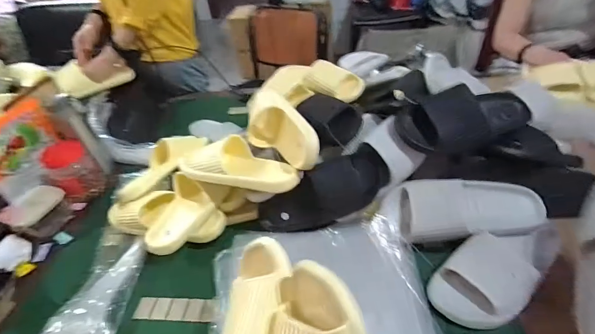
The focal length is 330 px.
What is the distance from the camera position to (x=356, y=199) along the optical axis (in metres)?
0.63

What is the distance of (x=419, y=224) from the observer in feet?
1.90

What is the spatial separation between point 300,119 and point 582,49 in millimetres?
1066

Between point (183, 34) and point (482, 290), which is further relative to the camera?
point (183, 34)

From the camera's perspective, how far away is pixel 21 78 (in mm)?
1037

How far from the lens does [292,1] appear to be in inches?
80.27

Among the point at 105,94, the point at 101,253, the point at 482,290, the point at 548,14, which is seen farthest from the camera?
the point at 548,14

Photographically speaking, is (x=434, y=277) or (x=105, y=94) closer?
(x=434, y=277)

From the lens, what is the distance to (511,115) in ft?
2.00

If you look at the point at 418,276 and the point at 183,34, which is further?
the point at 183,34

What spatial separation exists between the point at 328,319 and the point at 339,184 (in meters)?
0.36

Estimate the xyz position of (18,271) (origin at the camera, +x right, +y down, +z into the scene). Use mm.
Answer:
(-553, 208, 645)

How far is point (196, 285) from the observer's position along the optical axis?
0.58 metres

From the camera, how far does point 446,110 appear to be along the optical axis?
645 mm

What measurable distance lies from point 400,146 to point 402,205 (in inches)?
4.30

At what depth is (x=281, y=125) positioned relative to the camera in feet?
2.06

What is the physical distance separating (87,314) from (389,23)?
2116 millimetres

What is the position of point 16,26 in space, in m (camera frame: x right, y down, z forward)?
(-1.220, -0.610, 1.413)

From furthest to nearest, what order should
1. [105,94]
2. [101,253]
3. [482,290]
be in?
[105,94]
[101,253]
[482,290]

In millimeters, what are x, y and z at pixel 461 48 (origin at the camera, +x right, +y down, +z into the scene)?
(614, -444, 1218)

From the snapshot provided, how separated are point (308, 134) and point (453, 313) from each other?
1.190 ft

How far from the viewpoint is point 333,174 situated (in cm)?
63.8

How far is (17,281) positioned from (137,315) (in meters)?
0.29
